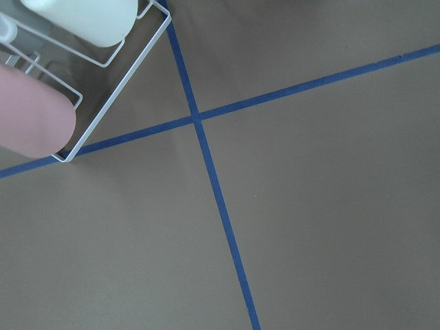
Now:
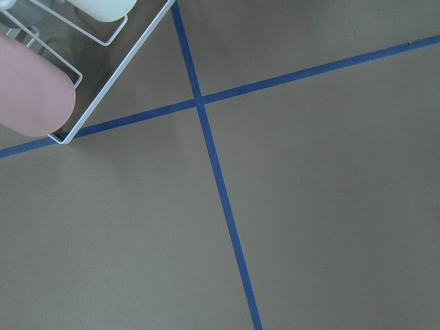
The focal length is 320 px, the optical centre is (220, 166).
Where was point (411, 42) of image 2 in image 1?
[402, 55]
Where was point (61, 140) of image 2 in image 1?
[63, 159]
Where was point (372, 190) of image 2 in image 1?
[369, 201]
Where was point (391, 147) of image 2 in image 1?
[386, 158]
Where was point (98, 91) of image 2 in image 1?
[98, 111]
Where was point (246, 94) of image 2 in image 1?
[242, 110]
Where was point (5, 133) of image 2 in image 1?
[8, 153]
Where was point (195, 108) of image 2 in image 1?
[192, 124]
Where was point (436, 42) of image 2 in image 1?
[427, 54]
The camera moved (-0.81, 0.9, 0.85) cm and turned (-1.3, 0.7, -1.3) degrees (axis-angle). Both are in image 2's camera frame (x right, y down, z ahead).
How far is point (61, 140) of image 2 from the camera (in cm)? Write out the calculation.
In image 1: (63, 159)
Lens distortion: small
Corrected for the turn = (63, 159) rotated by (1.3, -0.7, 1.3) degrees = (58, 148)
Parallax in y = 148 - 140 = 8 px, too small to triangulate
Depth: about 39.4 cm
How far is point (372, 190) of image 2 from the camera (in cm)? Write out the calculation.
In image 1: (369, 201)
Lens distortion: small
Corrected for the turn = (369, 201) rotated by (1.3, -0.7, 1.3) degrees = (363, 197)
Parallax in x = 363 - 372 = -9 px, too small to triangulate
Depth: about 39.7 cm
